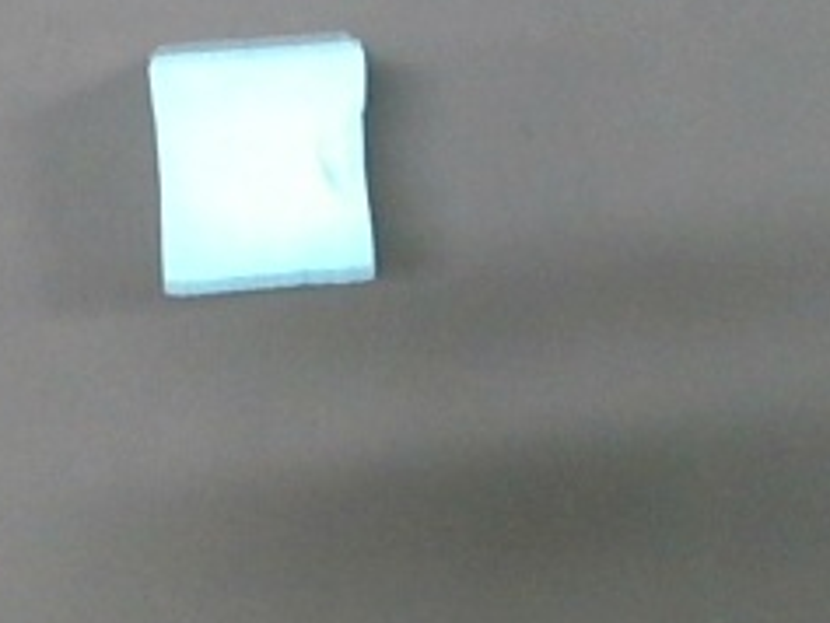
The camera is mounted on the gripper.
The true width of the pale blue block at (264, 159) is 5.4 cm.
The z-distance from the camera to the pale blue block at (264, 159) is 35.8 cm.
